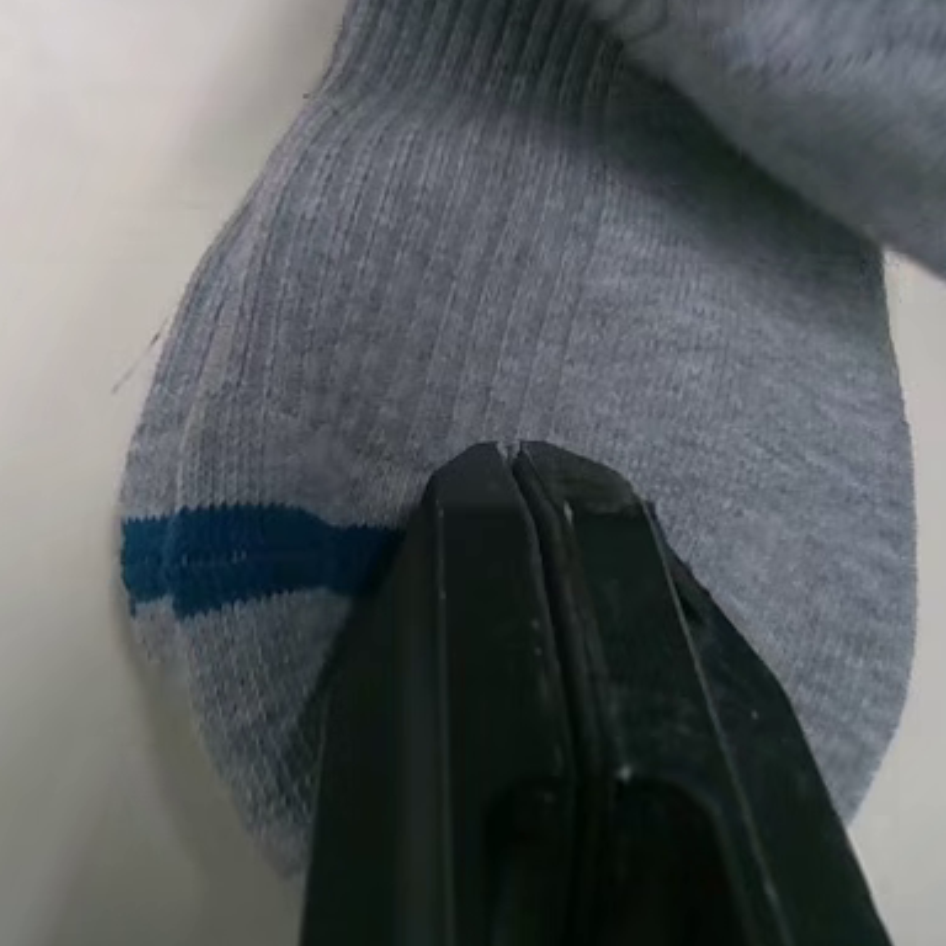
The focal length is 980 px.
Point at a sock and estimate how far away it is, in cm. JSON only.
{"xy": [506, 235], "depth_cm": 10.8}
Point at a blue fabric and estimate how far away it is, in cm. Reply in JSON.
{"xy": [205, 560], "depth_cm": 8.3}
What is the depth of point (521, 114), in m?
0.115
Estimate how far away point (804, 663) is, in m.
0.094
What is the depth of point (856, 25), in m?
0.090
